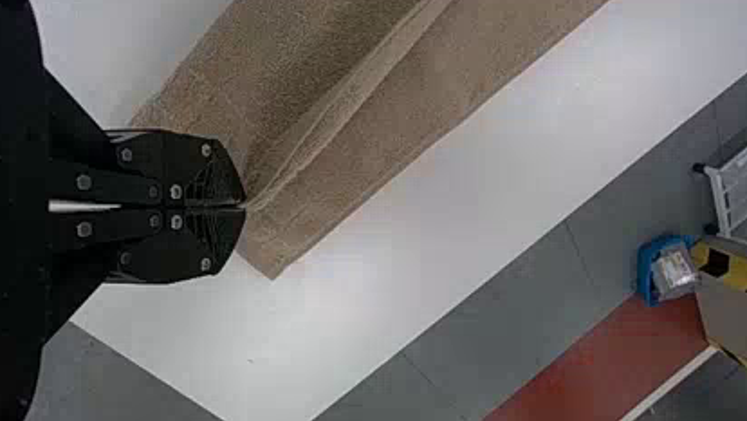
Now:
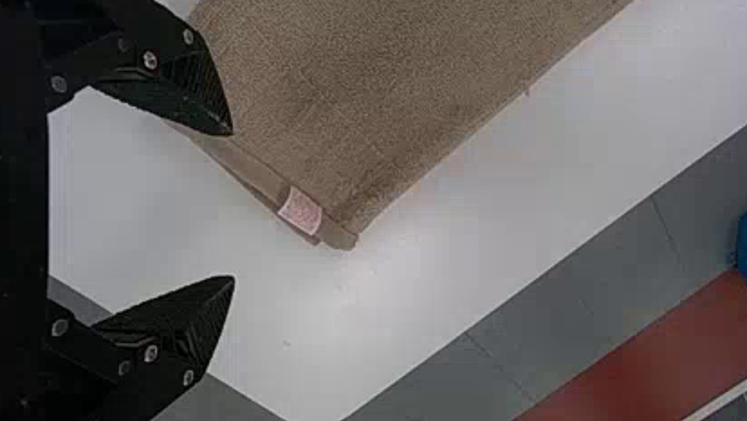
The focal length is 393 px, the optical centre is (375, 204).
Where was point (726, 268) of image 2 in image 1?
[631, 293]
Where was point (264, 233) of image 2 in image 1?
[233, 263]
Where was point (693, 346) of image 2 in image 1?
[607, 364]
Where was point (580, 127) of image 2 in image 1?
[489, 181]
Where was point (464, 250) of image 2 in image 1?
[401, 277]
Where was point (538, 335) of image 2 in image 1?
[473, 358]
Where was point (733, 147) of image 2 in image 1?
[630, 188]
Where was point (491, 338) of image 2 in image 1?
[430, 363]
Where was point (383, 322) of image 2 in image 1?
[332, 340]
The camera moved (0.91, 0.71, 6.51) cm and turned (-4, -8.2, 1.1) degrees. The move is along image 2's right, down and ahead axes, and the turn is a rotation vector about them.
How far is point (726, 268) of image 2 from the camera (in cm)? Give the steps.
Same point in image 1: (631, 293)
Lens distortion: small
With the camera's turn undone = (631, 293) rotated by (4, 8.2, -1.1) degrees = (717, 267)
Shift in x = 717 - 726 = -9 px, too small to triangulate
Depth by eye ≈ 163.9 cm
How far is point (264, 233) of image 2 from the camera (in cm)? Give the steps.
Same point in image 1: (233, 263)
Lens distortion: small
With the camera's turn undone = (233, 263) rotated by (4, 8.2, -1.1) degrees = (296, 235)
Shift in x = 296 - 264 = 32 px
Pixels from centre = 296 - 375 = -79 px
Depth = (focal length × move right - pixels from centre × move ahead) / shift = (393 × 0.91 - (-79) × 6.51) / 32 = (357.63 - (-514.29)) / 32 = 871.92 / 32 = 27.2 cm
